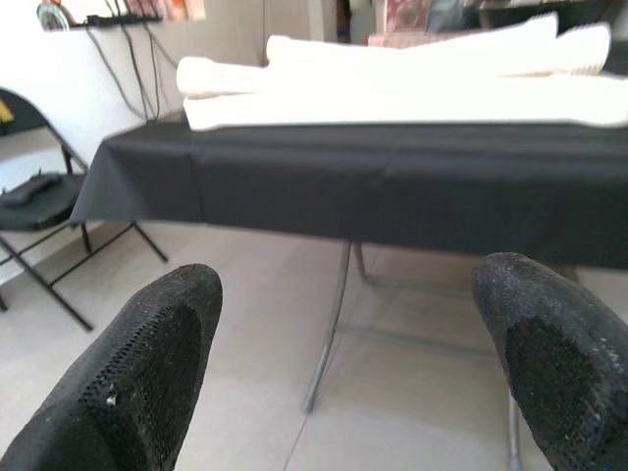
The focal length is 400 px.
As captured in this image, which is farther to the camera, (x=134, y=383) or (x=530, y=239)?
(x=530, y=239)

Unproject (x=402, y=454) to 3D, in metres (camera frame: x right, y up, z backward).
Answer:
(0.179, -0.452, -0.815)

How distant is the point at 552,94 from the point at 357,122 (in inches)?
8.50

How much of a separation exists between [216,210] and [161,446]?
462mm

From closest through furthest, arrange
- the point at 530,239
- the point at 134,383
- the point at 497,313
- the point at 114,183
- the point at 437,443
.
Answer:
the point at 134,383, the point at 497,313, the point at 530,239, the point at 114,183, the point at 437,443

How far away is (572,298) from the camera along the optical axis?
7.0 centimetres

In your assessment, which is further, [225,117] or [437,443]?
[437,443]

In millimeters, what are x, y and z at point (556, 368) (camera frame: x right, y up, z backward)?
(42, -23, -69)

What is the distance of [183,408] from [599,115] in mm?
496

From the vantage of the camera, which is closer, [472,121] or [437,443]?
[472,121]

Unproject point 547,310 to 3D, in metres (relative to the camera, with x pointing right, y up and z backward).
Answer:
(0.042, -0.014, -0.071)

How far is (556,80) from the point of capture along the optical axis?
1.418ft

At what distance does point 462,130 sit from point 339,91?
0.17 meters

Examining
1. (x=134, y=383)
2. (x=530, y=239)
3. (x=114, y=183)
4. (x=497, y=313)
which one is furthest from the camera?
(x=114, y=183)

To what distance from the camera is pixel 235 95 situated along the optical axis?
54.1 centimetres

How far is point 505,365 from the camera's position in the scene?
0.09 m

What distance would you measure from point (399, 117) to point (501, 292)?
0.43m

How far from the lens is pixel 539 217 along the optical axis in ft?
1.25

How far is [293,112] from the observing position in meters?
0.52

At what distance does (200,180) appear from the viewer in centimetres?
49.7

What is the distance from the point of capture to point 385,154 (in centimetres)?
40.7

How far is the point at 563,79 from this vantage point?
16.98 inches

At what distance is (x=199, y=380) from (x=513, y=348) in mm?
65
